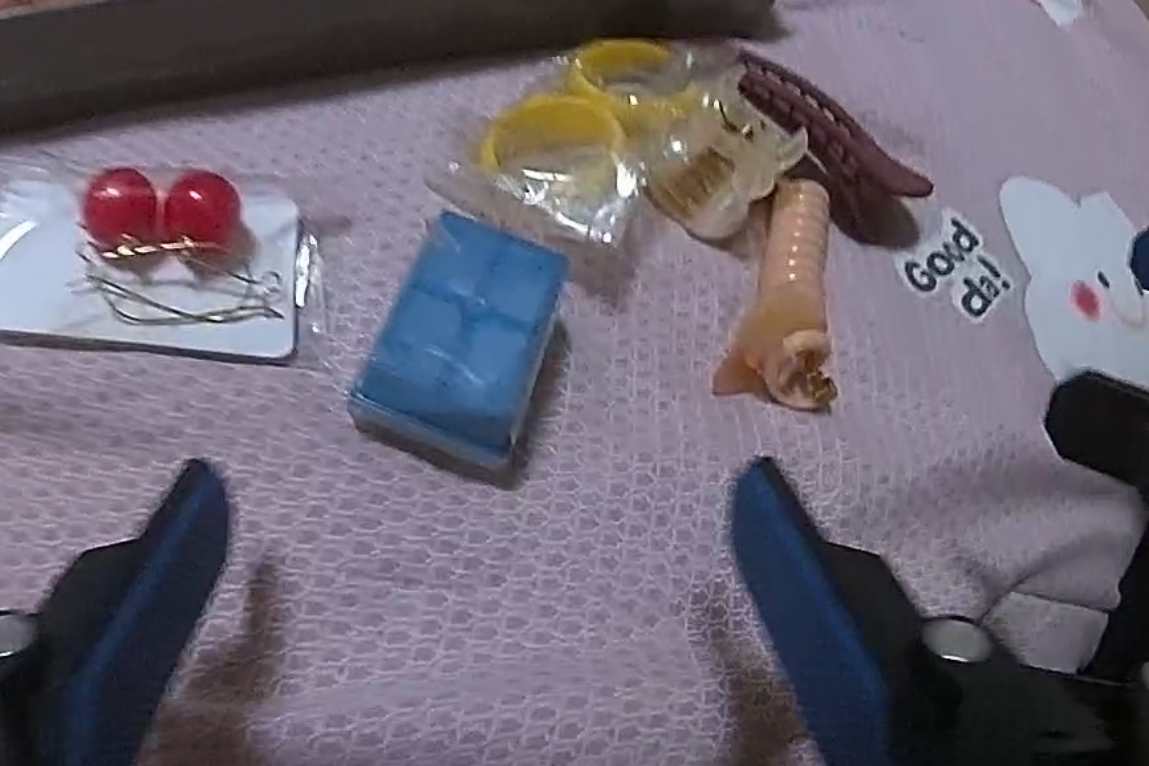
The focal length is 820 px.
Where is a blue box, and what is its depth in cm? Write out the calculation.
Pixel: (461, 344)
Edge pixels: (422, 455), (512, 233)
Apparent size = √((512 - 422)² + (455 - 233)²) = 240 px
Real size ≈ 4.7 cm
Depth = focal length × real size / apparent size = 820 × 4.7 / 240 = 16.1 cm
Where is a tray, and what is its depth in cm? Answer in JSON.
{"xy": [266, 29], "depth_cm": 19.6}
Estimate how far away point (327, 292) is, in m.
0.176
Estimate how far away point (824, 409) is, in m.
0.185
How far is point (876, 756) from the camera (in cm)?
6.3
